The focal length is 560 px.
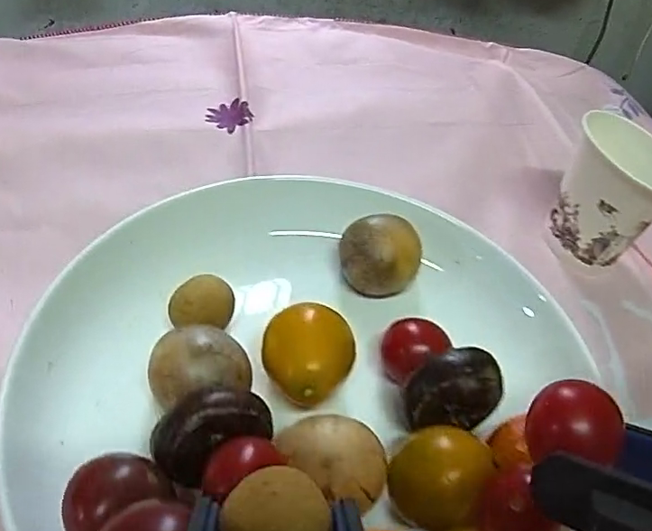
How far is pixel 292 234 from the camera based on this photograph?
0.912ft

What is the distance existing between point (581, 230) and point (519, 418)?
151mm

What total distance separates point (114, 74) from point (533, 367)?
33.6 cm

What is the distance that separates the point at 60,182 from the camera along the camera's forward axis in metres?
0.290

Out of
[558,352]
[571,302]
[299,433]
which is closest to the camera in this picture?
[299,433]

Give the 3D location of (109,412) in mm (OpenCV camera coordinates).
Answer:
(-88, 58, 208)

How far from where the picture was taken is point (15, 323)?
22.9cm

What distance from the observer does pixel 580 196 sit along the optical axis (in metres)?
0.299

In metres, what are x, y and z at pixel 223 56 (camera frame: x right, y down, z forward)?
(-0.073, -0.161, 0.397)

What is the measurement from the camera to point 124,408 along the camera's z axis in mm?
211

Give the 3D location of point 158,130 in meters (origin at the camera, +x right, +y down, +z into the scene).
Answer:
(-0.101, -0.087, 0.328)

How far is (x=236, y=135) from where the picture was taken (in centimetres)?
33.5

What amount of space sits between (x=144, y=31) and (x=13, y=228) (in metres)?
0.237

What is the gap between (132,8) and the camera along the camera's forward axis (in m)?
0.808

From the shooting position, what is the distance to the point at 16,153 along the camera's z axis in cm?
30.0

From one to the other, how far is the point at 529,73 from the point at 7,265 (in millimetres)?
457

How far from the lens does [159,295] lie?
0.245 m

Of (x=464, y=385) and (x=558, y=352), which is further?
(x=558, y=352)

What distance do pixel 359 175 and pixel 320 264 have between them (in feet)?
0.262

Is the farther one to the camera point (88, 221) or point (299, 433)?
point (88, 221)

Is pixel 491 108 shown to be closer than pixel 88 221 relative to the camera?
No

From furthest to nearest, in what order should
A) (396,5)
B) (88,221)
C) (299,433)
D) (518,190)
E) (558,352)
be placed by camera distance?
(396,5)
(518,190)
(88,221)
(558,352)
(299,433)
